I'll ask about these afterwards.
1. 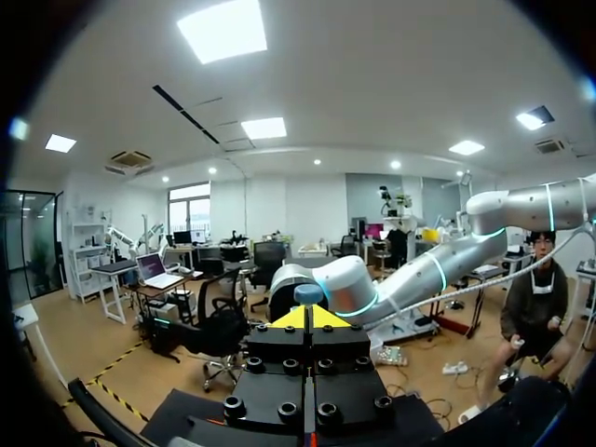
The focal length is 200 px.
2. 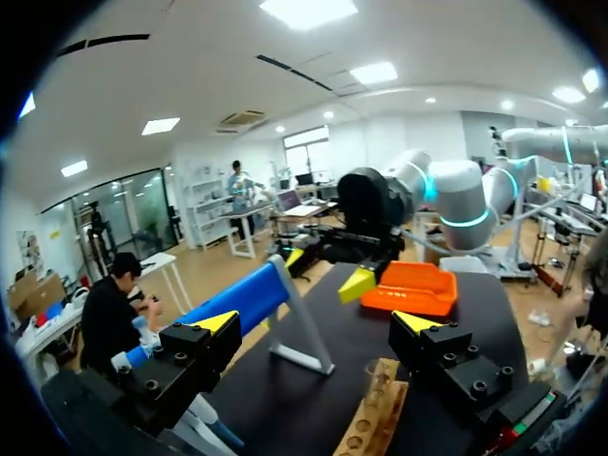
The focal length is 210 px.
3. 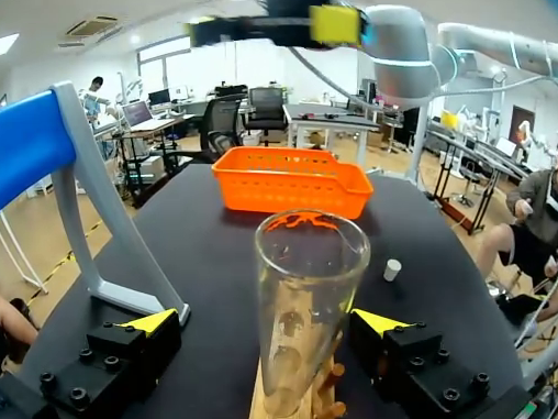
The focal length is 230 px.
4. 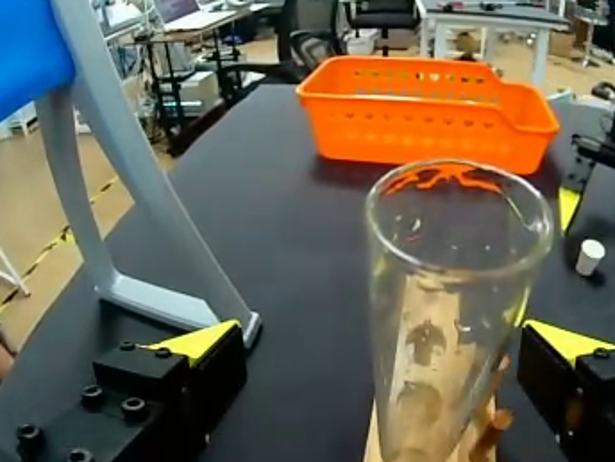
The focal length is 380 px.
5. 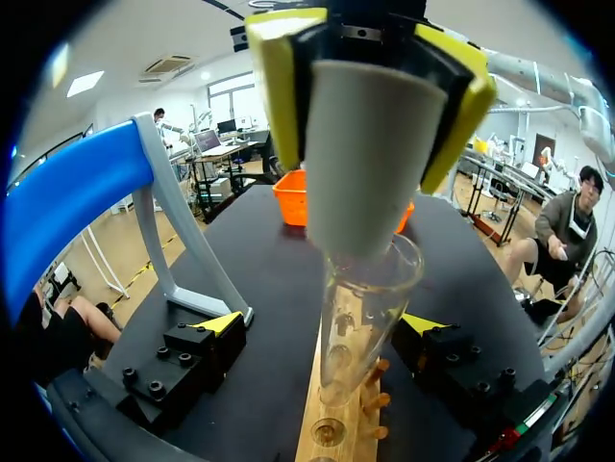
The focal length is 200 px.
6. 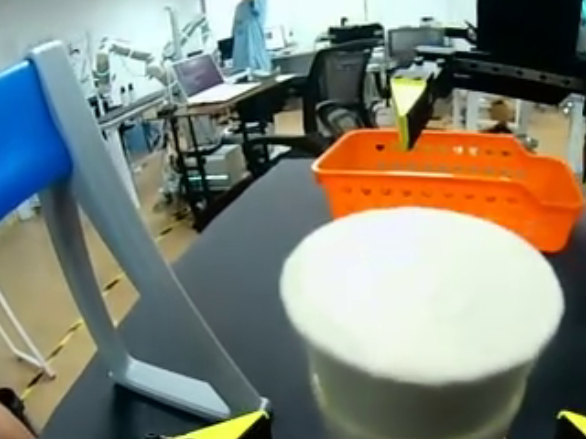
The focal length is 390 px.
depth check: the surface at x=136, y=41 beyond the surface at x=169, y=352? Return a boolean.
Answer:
True
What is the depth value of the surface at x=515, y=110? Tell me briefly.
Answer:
Measured from the camera, the surface at x=515, y=110 is 320cm away.
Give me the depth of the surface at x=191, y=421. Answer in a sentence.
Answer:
Judging by eye, the surface at x=191, y=421 is 27cm from the camera.
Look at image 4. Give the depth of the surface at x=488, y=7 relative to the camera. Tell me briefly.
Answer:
The surface at x=488, y=7 is at a depth of 135cm.
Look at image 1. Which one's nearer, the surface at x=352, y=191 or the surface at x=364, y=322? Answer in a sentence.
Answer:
Between the surface at x=352, y=191 and the surface at x=364, y=322, the lens is nearest to the surface at x=364, y=322.
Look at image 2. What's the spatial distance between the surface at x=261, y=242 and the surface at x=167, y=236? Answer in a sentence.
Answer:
The estimated distance from the surface at x=167, y=236 to the surface at x=261, y=242 is 319cm.
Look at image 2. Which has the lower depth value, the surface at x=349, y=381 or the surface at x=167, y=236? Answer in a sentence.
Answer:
Of the surface at x=349, y=381 and the surface at x=167, y=236, the lower depth value goes to the surface at x=349, y=381.
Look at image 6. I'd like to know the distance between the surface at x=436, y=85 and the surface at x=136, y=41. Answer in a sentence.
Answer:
A string stretched from the surface at x=436, y=85 to the surface at x=136, y=41 would measure 577cm.
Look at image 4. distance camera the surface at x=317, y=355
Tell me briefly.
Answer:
The surface at x=317, y=355 appears at a camera distance of 26cm.
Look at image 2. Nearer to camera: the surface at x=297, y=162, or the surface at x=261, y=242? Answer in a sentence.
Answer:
In the depth comparison of the surface at x=297, y=162 and the surface at x=261, y=242, the closer one is the surface at x=261, y=242.
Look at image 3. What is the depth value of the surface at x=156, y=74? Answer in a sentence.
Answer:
Along the camera's viewing axis, the surface at x=156, y=74 is 463cm out.
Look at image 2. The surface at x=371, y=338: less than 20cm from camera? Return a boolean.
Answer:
False
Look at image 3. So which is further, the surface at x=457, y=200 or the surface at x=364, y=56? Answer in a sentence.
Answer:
From the camera's viewpoint, the farther of the surface at x=457, y=200 and the surface at x=364, y=56 is the surface at x=364, y=56.
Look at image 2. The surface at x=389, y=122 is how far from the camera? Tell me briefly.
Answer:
The surface at x=389, y=122 appears at a camera distance of 435cm.
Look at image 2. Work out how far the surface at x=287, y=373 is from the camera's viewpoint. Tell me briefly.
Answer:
The surface at x=287, y=373 appears at a camera distance of 37cm.
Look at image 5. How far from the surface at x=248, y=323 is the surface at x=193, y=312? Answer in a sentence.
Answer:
The real-world distance between the surface at x=193, y=312 and the surface at x=248, y=323 is approximately 10cm.
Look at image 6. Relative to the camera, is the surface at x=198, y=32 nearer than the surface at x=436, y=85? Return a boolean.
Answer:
False
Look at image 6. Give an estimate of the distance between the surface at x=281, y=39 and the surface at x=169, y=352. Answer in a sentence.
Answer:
The straight-line distance between the surface at x=281, y=39 and the surface at x=169, y=352 is 558cm.
